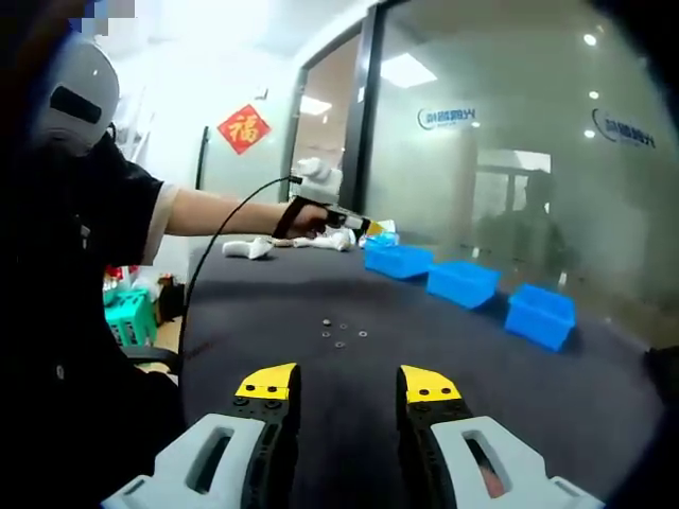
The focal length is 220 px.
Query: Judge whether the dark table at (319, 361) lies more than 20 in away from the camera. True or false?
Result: false
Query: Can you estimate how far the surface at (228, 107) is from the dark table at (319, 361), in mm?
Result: 1940 mm
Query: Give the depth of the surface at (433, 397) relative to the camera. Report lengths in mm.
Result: 74 mm
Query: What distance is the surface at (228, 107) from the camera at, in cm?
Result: 127.6 cm
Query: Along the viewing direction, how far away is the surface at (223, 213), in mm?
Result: 320 mm
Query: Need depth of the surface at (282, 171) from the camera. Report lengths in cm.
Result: 169.1 cm
